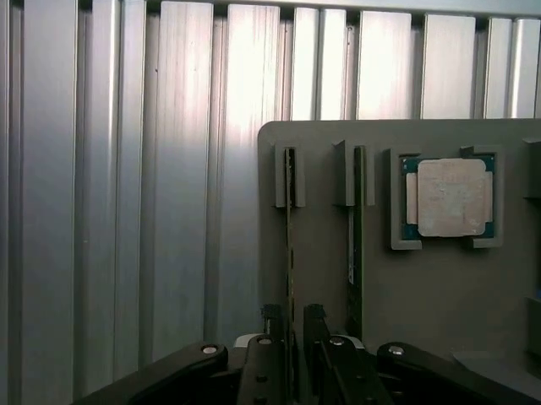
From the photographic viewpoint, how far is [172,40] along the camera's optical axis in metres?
0.198

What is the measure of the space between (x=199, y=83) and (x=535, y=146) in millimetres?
202

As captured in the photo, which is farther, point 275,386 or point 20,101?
point 20,101

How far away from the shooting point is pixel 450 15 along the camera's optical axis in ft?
0.658

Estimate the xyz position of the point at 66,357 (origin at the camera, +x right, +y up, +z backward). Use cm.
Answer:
(-12.4, -9.3, -20.2)

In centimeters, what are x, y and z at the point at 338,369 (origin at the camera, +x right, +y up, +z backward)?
(1.7, -4.1, -8.4)

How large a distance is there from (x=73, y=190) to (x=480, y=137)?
245 millimetres

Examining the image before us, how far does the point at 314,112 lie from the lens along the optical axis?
20.1cm

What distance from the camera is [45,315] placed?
20.0 cm

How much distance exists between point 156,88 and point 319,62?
0.327 feet

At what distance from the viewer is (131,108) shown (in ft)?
0.651

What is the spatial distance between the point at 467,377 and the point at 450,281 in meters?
0.130

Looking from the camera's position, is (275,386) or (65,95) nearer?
(275,386)

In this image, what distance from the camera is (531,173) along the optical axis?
195 mm

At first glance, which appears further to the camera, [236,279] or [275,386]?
[236,279]

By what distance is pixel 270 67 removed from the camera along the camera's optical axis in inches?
7.86

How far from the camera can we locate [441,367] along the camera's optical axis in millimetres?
85
